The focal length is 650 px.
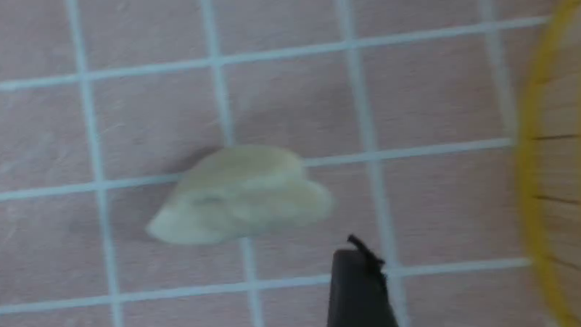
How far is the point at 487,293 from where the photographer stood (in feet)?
0.75

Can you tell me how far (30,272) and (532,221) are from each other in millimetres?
173

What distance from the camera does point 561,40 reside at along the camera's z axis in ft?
0.72

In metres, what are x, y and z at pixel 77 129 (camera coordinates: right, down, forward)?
(-0.076, -0.012, 0.231)

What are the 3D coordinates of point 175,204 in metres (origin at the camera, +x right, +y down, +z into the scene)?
(-0.040, 0.014, 0.230)

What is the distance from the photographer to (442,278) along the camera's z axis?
0.751 ft

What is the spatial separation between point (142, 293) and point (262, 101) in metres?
0.08

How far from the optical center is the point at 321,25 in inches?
9.18

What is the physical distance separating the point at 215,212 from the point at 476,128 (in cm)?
9.5

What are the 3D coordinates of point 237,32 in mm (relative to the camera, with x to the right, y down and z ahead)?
(-19, -47, 233)

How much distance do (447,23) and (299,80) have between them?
0.182 ft

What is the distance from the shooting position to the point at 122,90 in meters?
0.23

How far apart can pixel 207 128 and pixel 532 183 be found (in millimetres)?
110

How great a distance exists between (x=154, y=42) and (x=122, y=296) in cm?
9.1

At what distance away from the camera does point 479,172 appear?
231 mm

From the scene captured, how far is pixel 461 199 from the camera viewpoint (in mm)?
230

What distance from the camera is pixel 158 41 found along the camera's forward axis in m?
0.23

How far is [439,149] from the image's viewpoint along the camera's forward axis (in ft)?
0.76
